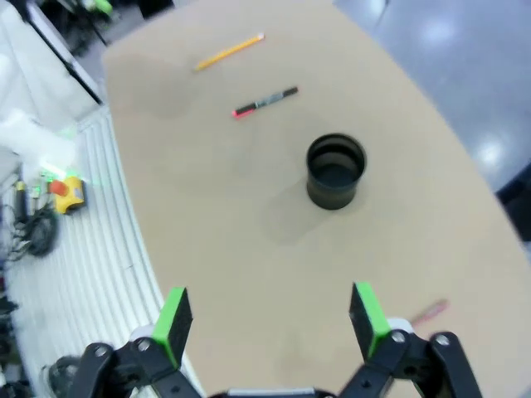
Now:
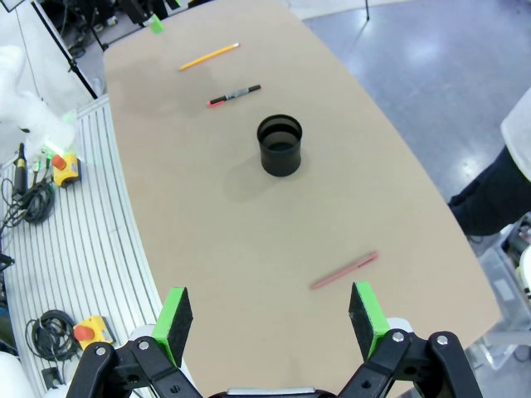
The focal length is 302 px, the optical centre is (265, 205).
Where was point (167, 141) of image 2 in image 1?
[185, 164]
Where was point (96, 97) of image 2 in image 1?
[101, 104]
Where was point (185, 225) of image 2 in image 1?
[216, 274]
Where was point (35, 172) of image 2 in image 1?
[35, 199]
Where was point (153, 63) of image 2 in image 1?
[161, 64]
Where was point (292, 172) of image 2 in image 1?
[346, 205]
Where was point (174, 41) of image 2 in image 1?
[185, 36]
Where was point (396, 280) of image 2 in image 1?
[466, 329]
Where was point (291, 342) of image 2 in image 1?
out of view
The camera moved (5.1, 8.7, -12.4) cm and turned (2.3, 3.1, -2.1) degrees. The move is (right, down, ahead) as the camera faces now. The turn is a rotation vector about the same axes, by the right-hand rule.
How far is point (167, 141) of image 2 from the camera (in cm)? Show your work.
In image 1: (185, 164)
Lens distortion: too large to triangulate
Estimated depth: about 66.0 cm
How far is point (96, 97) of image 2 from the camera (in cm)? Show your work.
In image 1: (101, 104)
Lens distortion: too large to triangulate
Estimated depth: about 122.3 cm
